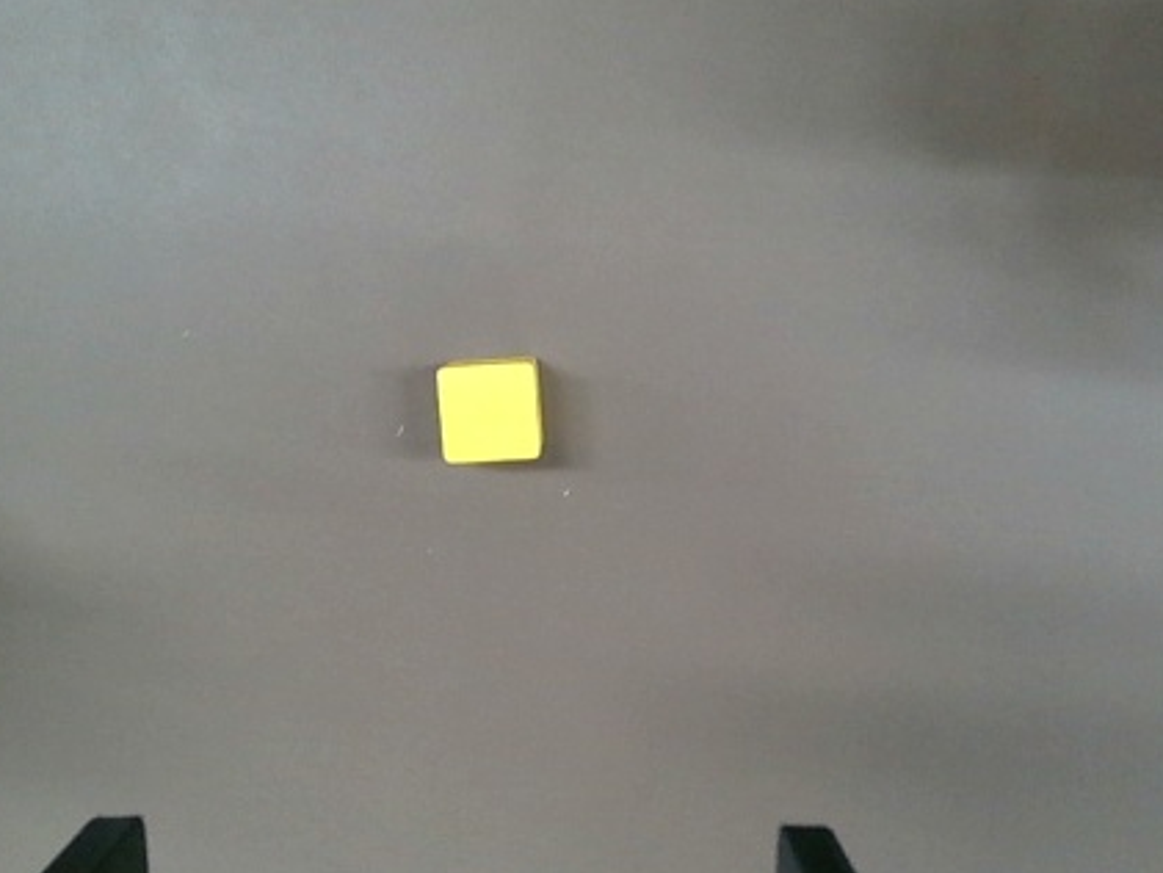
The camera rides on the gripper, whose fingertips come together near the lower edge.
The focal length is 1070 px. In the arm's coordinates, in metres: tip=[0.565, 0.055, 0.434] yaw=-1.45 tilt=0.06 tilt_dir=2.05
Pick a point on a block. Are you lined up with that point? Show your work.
Block: at (490, 413)
Going straight down, the gripper lands at: (558, 462)
Offset right in the picture ≈ -0.033 m
Offset up in the picture ≈ 0.033 m
Picture right, in the arm's axes = (cos(yaw), sin(yaw)) = (cos(-1.45), sin(-1.45)) = (0.121, -0.993)
Picture up, in the arm's axes = (-sin(yaw), cos(yaw)) = (0.993, 0.121)
Move = offset right · picture right + offset up · picture up = -0.033 · (0.121, -0.993) + 0.033 · (0.993, 0.121) = (0.029, 0.037) m
Goal = tip + move = (0.565, 0.055) + (0.029, 0.037) = (0.594, 0.092) m
Length of the move = √(0.029² + 0.037²) = 0.047 m
Lined up (within 0.02 m)? 0.047 ≥ 0.02, so no
